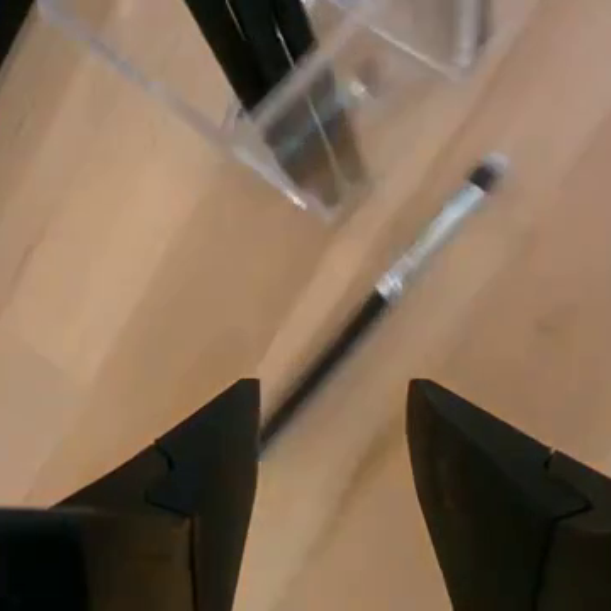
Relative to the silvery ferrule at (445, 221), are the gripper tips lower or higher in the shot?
Lower
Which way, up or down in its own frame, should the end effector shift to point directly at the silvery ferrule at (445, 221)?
Up
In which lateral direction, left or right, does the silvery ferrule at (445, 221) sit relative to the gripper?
Right
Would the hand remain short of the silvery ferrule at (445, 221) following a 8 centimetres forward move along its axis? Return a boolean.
False
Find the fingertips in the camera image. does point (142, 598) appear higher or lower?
Lower
